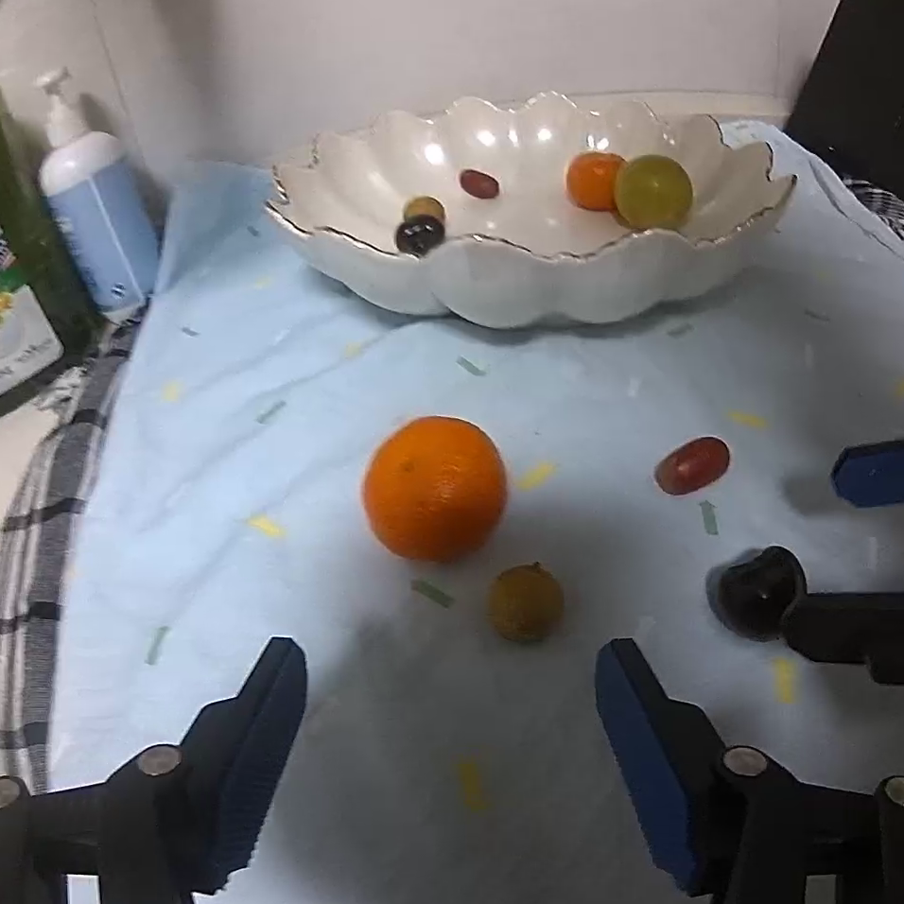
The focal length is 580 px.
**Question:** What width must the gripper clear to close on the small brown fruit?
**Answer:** Looks like 2.2 cm.

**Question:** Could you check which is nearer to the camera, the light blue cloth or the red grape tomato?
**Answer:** I'd say the red grape tomato.

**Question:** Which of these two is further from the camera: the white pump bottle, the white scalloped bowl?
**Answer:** The more distant is the white pump bottle.

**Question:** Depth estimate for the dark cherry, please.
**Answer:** The depth is 14.4 cm.

